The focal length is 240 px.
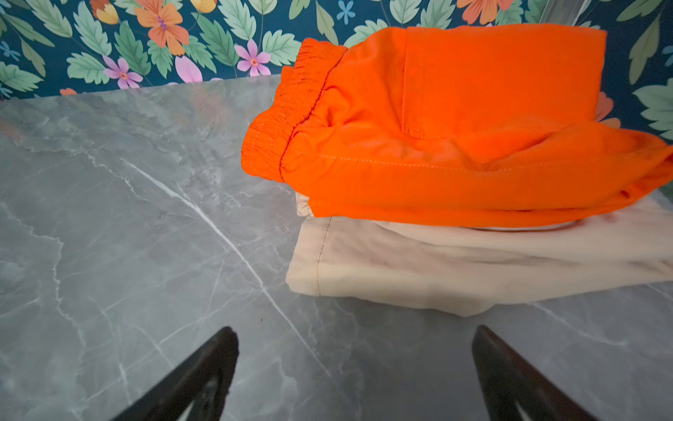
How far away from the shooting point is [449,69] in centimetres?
21.1

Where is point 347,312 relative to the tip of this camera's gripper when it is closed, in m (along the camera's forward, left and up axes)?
(0.067, 0.001, -0.020)

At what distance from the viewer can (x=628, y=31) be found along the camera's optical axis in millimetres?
276

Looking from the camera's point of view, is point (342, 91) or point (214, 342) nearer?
point (214, 342)

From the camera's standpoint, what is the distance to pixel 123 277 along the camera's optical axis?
19.0cm

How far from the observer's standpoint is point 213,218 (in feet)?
0.72

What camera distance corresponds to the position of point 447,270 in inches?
5.90

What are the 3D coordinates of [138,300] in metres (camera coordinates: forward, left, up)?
(0.178, 0.162, -0.069)

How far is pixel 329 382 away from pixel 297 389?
1.9 centimetres

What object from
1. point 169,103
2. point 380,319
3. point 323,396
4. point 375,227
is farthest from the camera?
point 169,103

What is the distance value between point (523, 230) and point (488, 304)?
0.05 meters

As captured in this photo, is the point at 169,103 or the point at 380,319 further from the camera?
the point at 169,103

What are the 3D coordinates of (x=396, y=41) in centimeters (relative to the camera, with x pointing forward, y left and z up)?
(22.8, -4.4, 14.8)

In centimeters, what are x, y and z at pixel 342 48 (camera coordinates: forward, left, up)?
(24.5, 0.8, 15.2)

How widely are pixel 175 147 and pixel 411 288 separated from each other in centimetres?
31.5

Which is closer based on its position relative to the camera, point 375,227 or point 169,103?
point 375,227

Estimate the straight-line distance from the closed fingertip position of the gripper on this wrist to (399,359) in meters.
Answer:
0.07

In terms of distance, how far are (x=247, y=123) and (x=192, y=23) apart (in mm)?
211

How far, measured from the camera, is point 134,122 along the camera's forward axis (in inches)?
13.17

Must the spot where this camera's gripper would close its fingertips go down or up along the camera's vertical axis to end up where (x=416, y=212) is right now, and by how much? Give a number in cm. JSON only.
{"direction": "up", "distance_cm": 4.5}

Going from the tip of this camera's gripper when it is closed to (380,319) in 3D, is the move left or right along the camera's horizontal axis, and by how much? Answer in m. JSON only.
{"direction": "right", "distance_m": 0.021}

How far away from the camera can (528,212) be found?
0.14 metres

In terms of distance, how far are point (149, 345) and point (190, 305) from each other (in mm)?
30

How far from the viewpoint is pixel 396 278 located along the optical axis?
14.9 centimetres

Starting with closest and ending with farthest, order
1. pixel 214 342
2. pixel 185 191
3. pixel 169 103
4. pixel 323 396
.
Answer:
pixel 214 342, pixel 323 396, pixel 185 191, pixel 169 103

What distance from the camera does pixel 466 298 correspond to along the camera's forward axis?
5.82 inches

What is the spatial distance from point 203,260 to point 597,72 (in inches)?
13.95
